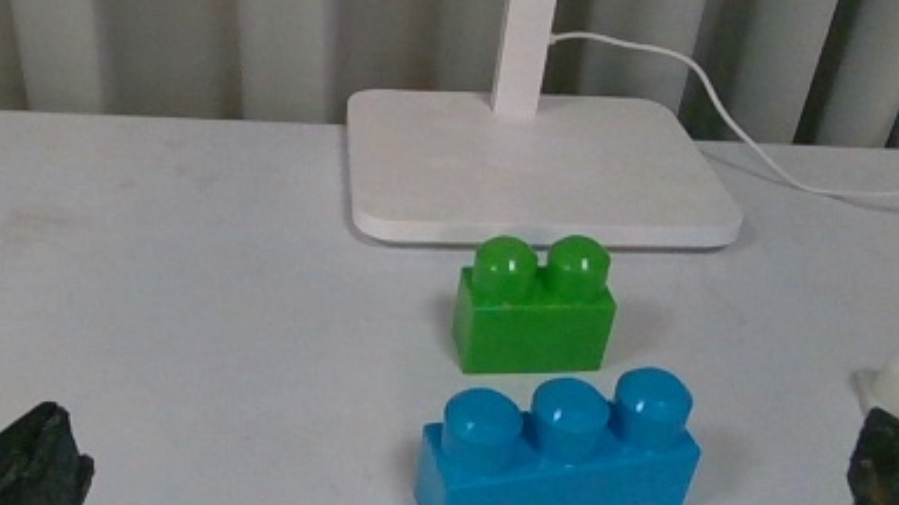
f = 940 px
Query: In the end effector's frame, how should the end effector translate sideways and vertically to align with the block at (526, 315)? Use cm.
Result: Move 5.8 cm to the right and 15.3 cm down.
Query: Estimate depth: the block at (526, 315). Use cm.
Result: About 40.2 cm from the camera.
